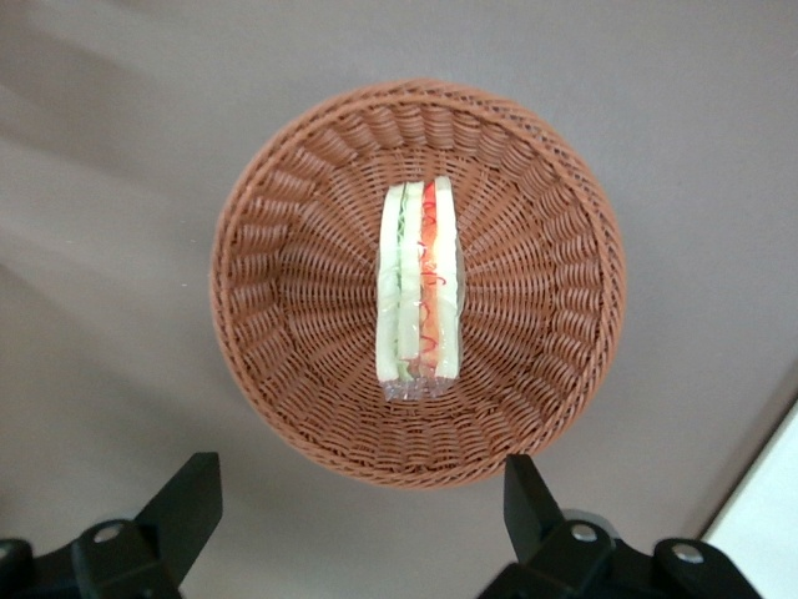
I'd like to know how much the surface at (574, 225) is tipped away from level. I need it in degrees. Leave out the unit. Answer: 63
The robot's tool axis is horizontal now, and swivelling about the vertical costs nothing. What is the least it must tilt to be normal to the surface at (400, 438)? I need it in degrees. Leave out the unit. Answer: 31
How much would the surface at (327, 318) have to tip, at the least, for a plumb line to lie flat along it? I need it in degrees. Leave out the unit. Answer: 85
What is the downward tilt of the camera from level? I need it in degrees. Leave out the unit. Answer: 78
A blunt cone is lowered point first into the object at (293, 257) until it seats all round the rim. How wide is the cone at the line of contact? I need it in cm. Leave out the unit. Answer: 27.3
